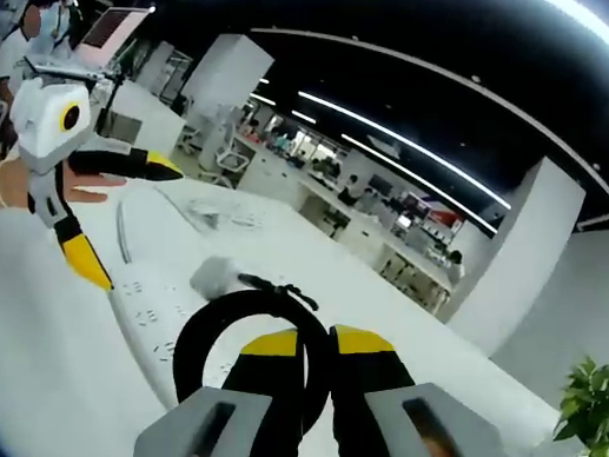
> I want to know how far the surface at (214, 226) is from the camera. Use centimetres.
56.0 cm
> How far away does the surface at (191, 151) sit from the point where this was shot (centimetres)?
397.1 cm
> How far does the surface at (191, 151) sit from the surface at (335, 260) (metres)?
4.034 m
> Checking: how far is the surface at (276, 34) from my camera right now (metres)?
3.517 m
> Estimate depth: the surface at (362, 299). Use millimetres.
676 mm
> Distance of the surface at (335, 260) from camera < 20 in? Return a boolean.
false
